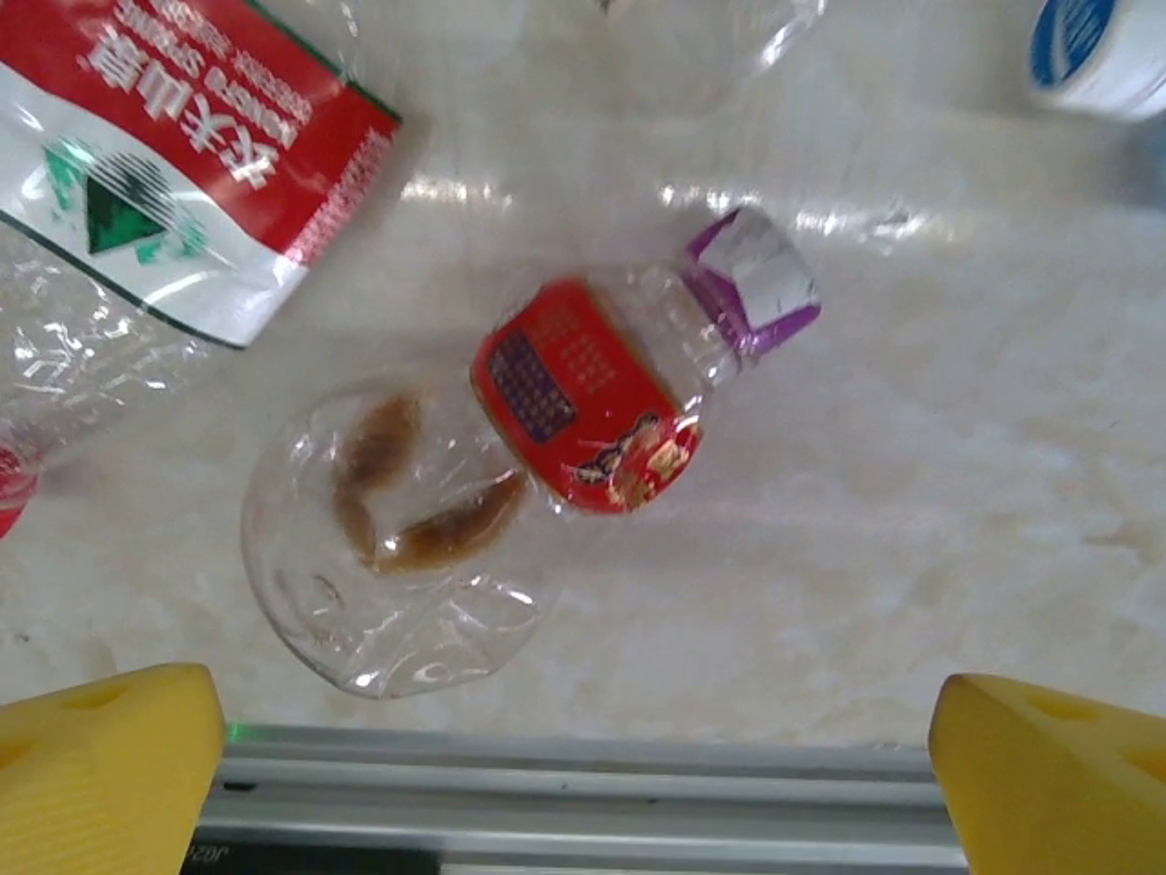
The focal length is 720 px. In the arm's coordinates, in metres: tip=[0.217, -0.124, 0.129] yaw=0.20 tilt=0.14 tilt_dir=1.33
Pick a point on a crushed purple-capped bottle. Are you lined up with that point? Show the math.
Crushed purple-capped bottle: at (580, 391)
Going straight down, the gripper lands at: (558, 508)
Gap right in the picture ≈ 0.004 m
Gap up in the picture ≈ 0.026 m
Picture right, in the arm's axes = (cos(yaw), sin(yaw)) = (cos(0.20), sin(0.20)) = (0.980, 0.199)
Picture up, in the arm's axes = (-sin(yaw), cos(yaw)) = (-0.199, 0.980)
Move = gap right × picture right + gap up × picture up = 0.004 × (0.980, 0.199) + 0.026 × (-0.199, 0.980) = (-0.001, 0.026) m
New position = tip + move = (0.217, -0.124) + (-0.001, 0.026) = (0.216, -0.098) m
Length of the move = √((-0.001)² + 0.026²) = 0.026 m
Lined up (within 0.02 m)? 0.026 ≥ 0.02, so no
